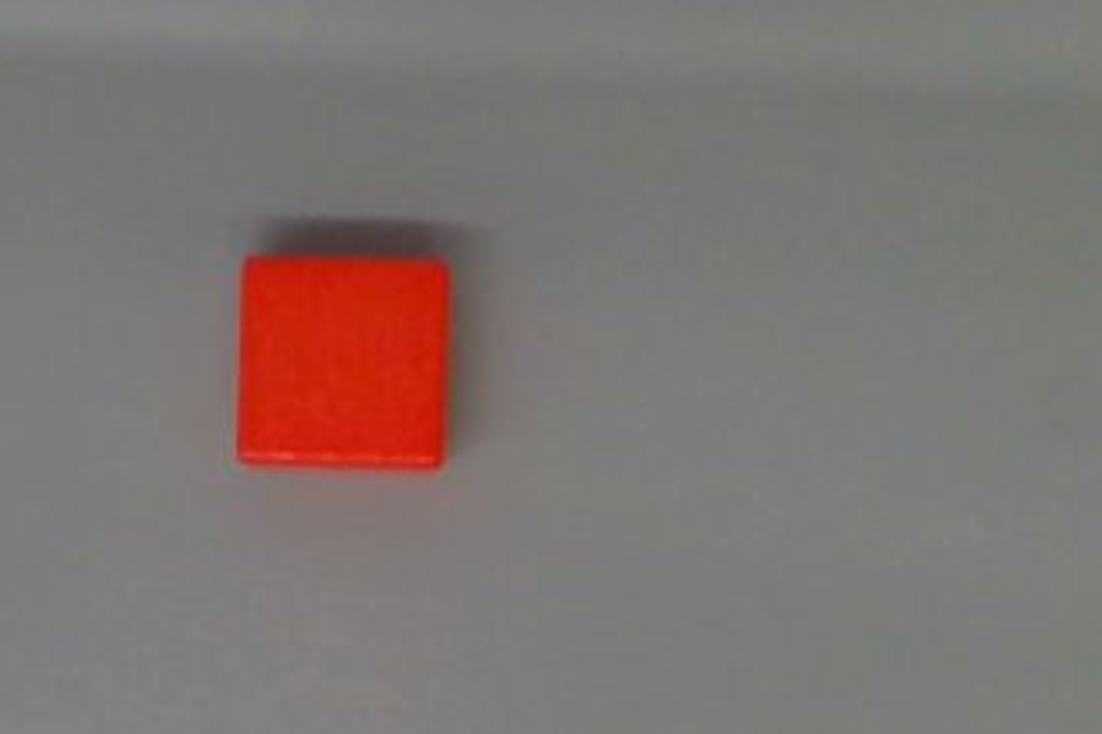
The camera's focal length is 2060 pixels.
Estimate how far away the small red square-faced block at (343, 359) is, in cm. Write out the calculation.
Real size ≈ 4.4 cm
Opposite edges: (340, 463), (347, 257)
Size in the image = √((347 − 340)² + (463 − 257)²) = 206 px
Depth = focal length × real size ÷ size in the image = 2060 × 4.4 ÷ 206 = 44.0 cm
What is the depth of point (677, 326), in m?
0.46
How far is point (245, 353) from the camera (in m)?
0.44
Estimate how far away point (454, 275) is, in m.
0.46
